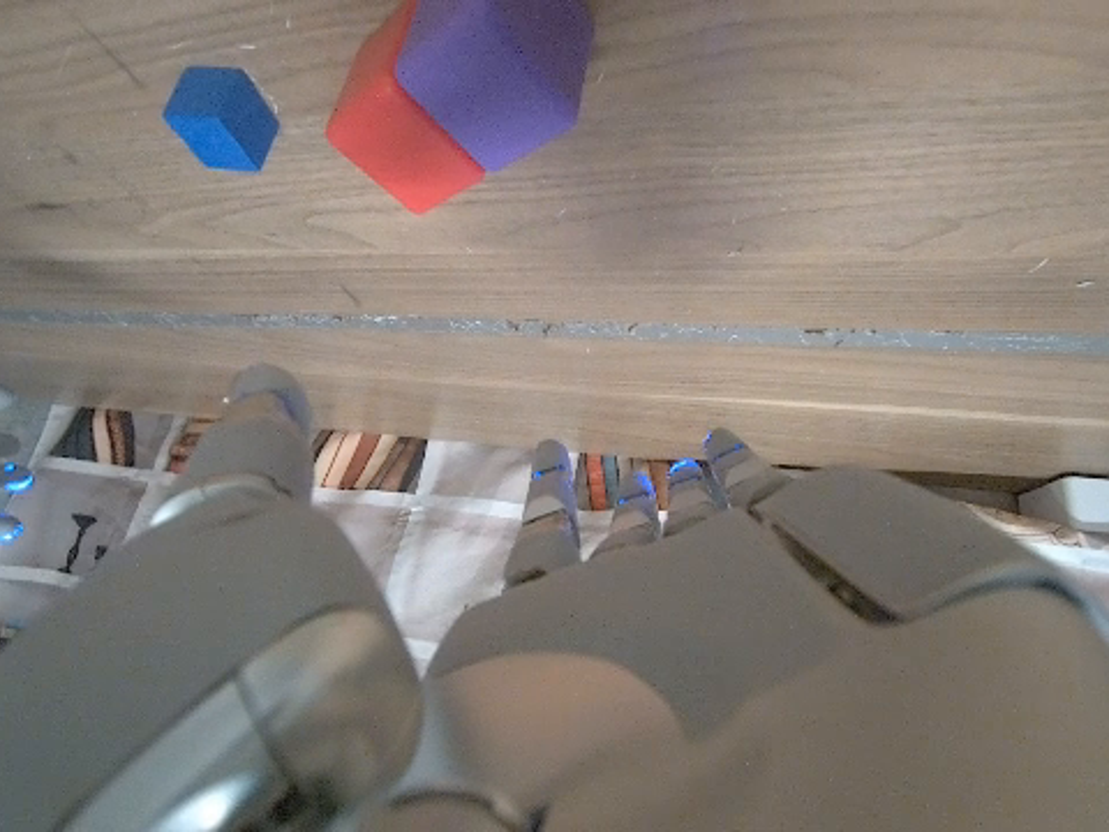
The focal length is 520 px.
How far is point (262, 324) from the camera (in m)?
0.42
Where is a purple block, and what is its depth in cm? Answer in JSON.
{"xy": [493, 56], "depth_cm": 13.7}
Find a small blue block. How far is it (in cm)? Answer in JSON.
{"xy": [222, 121], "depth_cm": 20.0}
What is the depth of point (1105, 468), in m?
0.41
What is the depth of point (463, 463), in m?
0.63
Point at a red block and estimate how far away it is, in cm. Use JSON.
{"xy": [405, 142], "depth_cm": 16.4}
